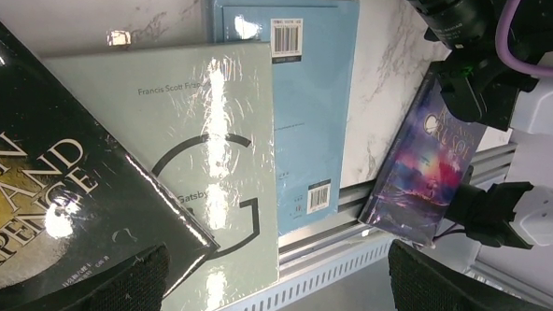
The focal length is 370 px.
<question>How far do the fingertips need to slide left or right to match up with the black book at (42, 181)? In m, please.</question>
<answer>left 0.127</answer>
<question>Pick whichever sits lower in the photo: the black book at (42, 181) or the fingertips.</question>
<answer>the fingertips</answer>
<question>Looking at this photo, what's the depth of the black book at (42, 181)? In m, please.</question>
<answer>0.195</answer>
